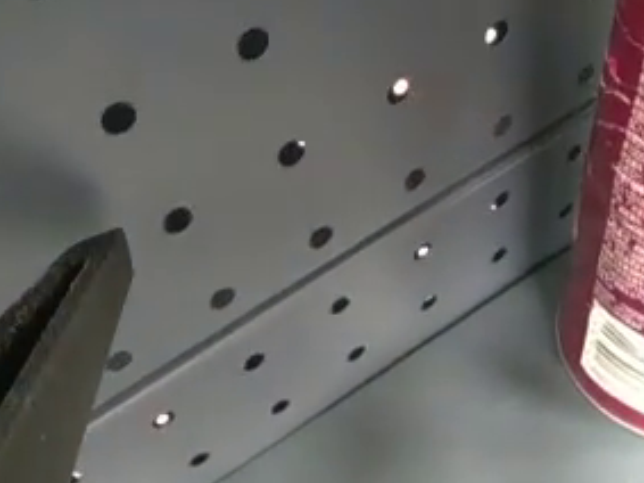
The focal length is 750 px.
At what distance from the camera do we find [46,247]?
132mm

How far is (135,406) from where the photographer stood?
6.62 inches

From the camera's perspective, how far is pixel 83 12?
111 millimetres

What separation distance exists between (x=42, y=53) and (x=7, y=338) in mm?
42

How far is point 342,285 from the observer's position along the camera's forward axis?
18.2cm

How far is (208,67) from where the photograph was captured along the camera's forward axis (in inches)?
4.99

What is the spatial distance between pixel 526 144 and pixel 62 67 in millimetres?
114

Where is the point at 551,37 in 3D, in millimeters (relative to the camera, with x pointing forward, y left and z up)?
(166, -51, 45)

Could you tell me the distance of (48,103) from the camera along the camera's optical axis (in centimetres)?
11.7

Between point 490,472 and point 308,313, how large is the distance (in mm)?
66

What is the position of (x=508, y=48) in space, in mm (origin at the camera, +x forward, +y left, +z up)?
(161, -40, 41)

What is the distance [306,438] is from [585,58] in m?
0.12

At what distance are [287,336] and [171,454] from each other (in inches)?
1.66

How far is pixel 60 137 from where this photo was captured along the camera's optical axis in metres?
0.12

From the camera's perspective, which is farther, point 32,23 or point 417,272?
point 417,272

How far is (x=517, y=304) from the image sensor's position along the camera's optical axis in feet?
0.73

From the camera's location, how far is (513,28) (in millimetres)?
157

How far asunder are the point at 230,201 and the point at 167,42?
1.42 inches

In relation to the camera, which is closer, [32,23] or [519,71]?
[32,23]

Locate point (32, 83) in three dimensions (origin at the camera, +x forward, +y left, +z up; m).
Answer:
(0.114, 0.042, 0.023)
